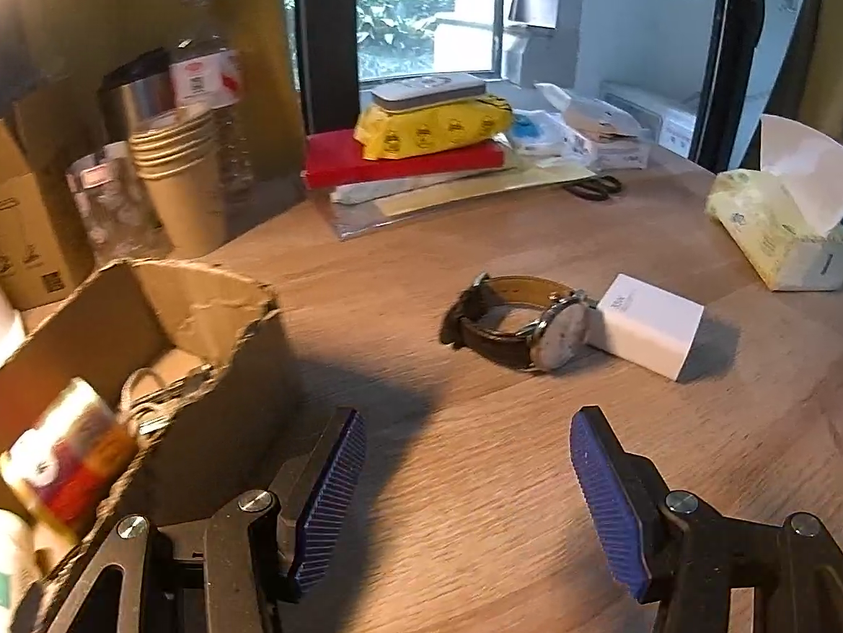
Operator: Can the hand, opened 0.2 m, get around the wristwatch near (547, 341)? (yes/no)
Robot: yes
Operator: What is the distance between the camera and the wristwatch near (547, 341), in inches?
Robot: 8
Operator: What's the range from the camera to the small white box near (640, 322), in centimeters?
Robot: 22
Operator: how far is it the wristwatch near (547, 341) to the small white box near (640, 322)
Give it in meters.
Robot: 0.05
